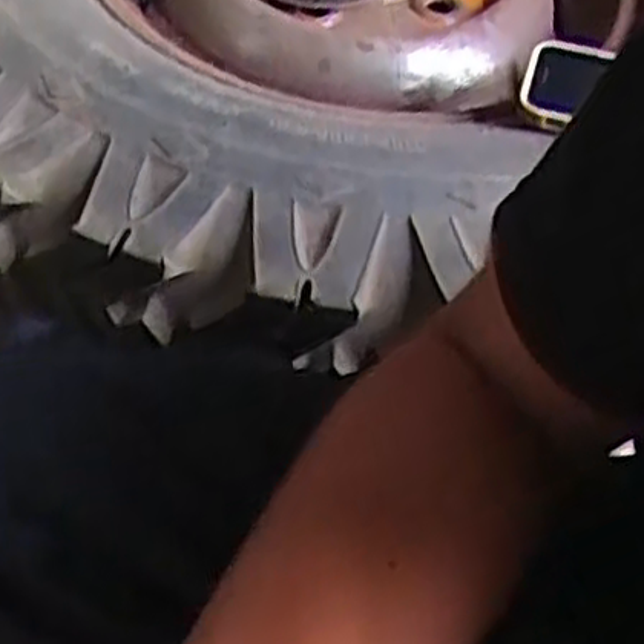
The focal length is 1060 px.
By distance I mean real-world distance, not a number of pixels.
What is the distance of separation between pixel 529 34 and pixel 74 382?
0.46 metres

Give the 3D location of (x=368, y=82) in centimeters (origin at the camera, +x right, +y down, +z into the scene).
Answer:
(3.1, -16.1, 70.5)

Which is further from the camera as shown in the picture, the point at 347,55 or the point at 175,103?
the point at 347,55

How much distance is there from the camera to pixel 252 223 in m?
0.56

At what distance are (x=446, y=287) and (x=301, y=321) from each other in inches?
3.57

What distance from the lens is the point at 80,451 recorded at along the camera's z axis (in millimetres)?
428

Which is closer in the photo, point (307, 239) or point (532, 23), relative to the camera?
point (307, 239)

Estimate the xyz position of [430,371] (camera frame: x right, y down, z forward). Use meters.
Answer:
(0.039, 0.018, 0.392)

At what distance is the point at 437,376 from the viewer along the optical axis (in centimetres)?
39.0

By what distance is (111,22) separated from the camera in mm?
638

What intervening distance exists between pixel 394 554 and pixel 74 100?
369mm

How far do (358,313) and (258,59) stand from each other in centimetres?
23.4

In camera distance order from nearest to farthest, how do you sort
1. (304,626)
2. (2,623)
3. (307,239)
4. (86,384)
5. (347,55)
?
(304,626), (2,623), (86,384), (307,239), (347,55)

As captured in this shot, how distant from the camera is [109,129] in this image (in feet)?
1.89

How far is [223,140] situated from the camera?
0.58 m

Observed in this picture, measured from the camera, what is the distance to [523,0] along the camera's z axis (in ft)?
2.51

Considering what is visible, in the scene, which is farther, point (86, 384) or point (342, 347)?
point (342, 347)

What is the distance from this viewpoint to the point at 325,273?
547 millimetres

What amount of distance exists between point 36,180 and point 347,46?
0.832 ft

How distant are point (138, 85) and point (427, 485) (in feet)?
1.11

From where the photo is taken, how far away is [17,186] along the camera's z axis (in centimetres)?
55.5

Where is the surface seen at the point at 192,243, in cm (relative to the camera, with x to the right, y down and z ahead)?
(-6.8, -4.1, 55.1)

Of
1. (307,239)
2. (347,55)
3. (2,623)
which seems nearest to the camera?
(2,623)
